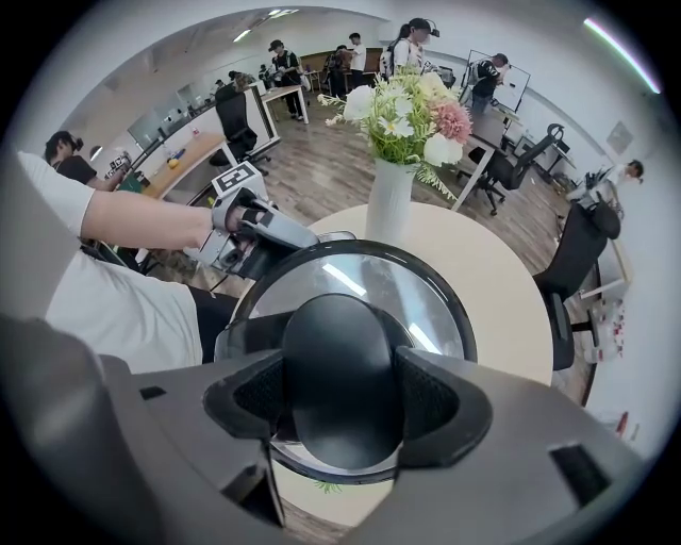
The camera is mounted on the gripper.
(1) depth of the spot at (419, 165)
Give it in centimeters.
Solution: 17.9 centimeters.
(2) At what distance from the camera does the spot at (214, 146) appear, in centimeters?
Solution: 97.0 centimeters.
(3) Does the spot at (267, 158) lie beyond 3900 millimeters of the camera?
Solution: No.
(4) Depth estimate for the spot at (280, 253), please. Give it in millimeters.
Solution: 218 millimeters.
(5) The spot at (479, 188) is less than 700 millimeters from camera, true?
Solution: No.
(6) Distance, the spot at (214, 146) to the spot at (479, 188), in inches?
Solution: 114.2 inches.
